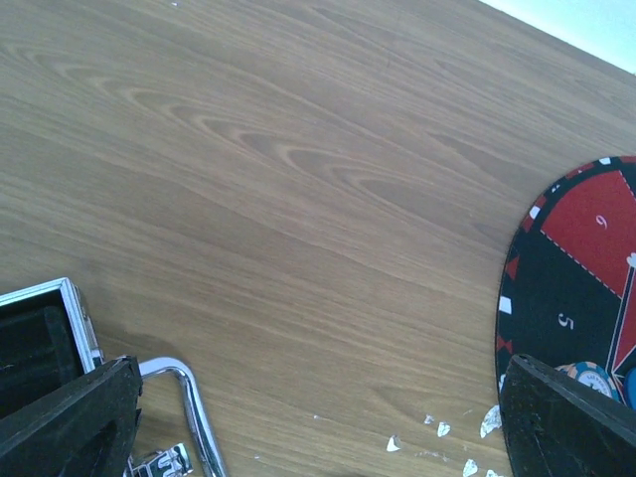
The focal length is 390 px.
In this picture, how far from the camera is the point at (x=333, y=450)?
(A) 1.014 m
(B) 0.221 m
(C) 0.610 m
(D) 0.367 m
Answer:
B
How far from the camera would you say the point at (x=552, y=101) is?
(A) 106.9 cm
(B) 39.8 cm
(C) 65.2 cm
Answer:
B
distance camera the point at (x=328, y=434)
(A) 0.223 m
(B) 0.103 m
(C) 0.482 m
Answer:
A
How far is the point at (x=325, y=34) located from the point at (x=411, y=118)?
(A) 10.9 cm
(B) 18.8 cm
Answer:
A
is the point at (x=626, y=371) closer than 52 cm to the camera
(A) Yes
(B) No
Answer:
A
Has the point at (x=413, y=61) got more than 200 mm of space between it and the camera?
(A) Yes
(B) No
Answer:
A
